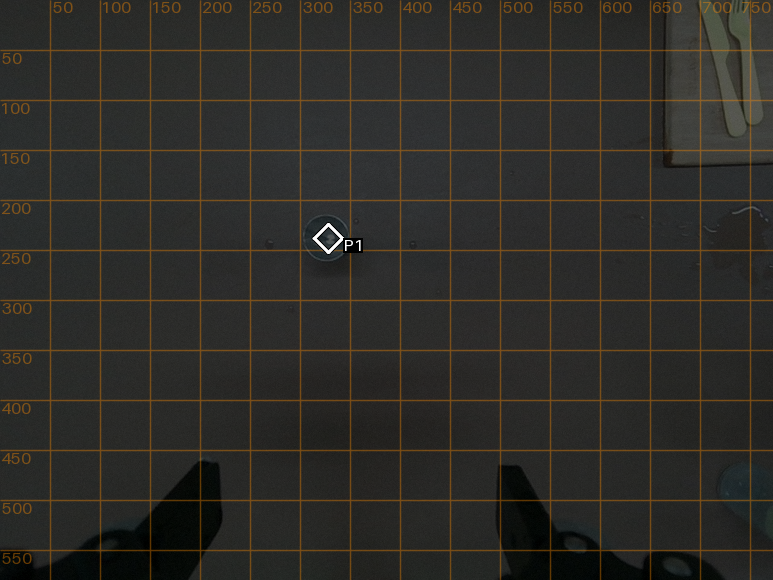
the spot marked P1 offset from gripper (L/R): 5.9cm left
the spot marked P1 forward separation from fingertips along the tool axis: 35.9cm
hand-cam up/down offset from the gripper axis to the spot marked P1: 9.3cm up
